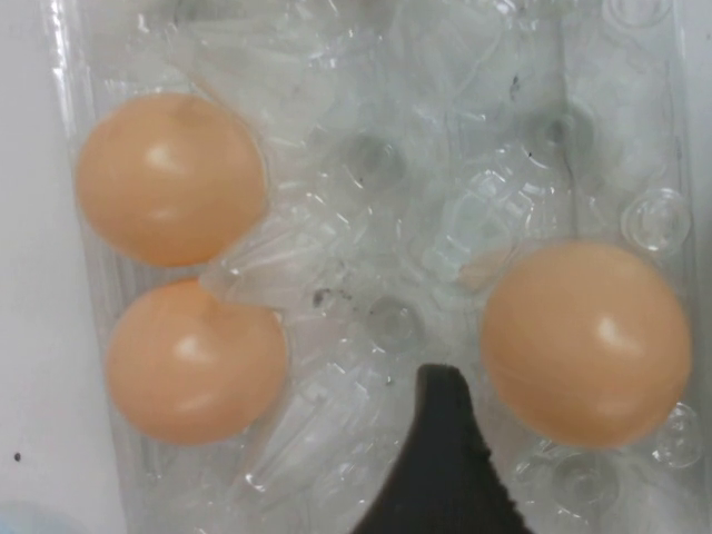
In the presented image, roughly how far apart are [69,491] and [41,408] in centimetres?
3.2

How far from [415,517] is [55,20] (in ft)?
0.731

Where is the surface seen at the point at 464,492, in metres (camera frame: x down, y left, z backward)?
(0.023, -0.011, -0.072)

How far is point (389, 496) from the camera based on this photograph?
0.071 m

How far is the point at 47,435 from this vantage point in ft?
0.837

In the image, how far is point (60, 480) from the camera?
10.03 inches

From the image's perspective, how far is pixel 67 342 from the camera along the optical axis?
0.248 m

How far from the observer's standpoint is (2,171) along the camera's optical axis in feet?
0.826

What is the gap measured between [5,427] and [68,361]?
0.041m

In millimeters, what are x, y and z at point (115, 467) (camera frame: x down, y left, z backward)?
(70, 88, -247)

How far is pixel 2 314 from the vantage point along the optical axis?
0.838 feet

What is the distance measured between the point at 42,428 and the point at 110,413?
3.1 centimetres

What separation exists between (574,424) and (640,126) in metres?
0.077

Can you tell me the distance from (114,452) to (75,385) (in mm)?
28

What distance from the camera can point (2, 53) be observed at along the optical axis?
9.50 inches

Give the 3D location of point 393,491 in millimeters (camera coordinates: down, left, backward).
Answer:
(23, -4, -73)

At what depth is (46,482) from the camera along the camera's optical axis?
0.842 feet

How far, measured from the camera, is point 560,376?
0.456 ft
